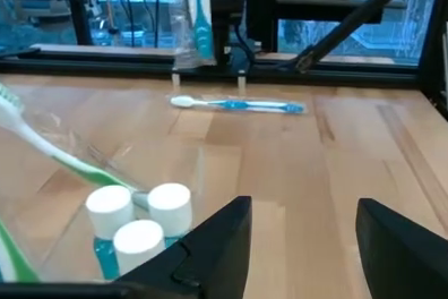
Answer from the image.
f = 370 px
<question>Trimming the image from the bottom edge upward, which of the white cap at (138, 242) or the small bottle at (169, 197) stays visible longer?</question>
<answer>the small bottle</answer>
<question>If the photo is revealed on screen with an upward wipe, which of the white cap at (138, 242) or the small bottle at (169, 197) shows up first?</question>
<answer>the white cap</answer>
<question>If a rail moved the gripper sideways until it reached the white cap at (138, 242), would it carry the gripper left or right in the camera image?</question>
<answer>left</answer>
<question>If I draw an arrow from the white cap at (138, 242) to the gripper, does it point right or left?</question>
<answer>right</answer>
